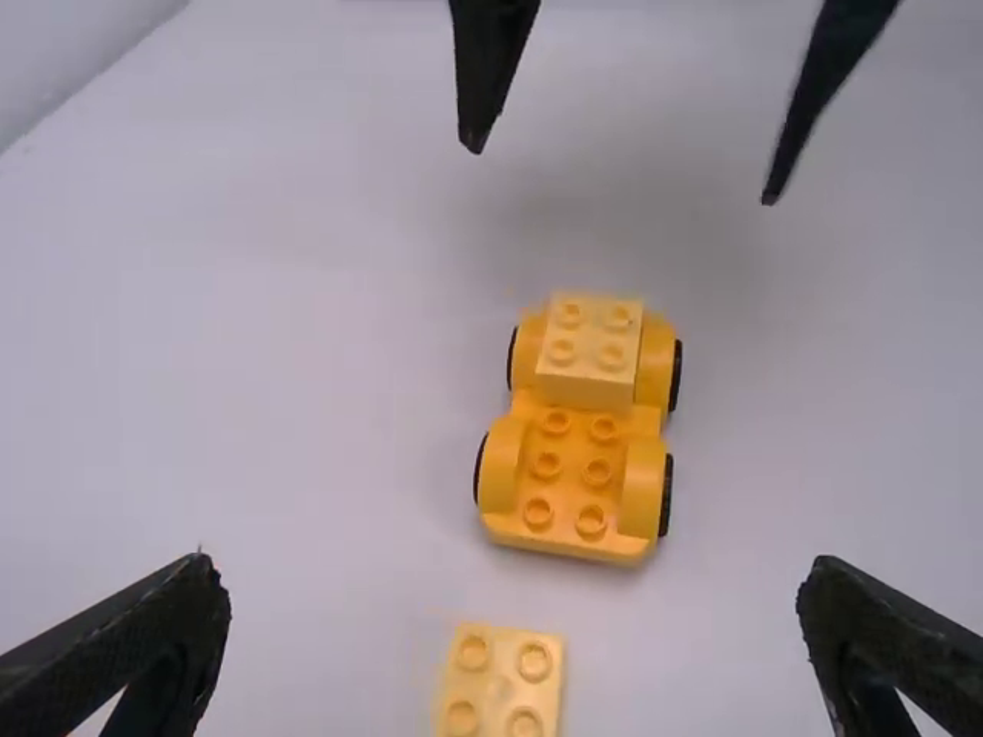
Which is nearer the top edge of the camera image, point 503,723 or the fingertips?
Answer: the fingertips
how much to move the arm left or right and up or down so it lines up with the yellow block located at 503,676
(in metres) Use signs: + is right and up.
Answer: [-0.001, -0.066]
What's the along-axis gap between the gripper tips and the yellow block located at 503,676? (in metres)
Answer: 0.035
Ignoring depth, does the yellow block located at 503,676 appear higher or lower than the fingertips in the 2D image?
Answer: lower
